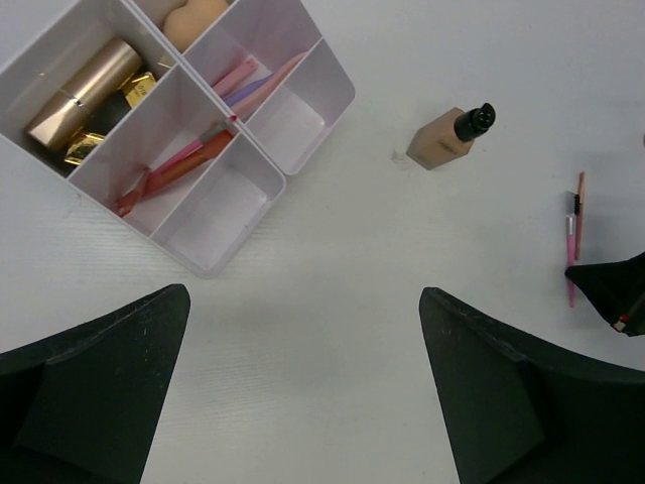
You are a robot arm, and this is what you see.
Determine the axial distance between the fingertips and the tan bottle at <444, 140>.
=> It's 20.9 centimetres.
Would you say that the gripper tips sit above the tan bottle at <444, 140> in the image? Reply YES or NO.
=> NO.
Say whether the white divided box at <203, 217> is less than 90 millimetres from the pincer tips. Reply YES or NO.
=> NO
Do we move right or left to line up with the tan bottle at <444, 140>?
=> Confirmed: right.
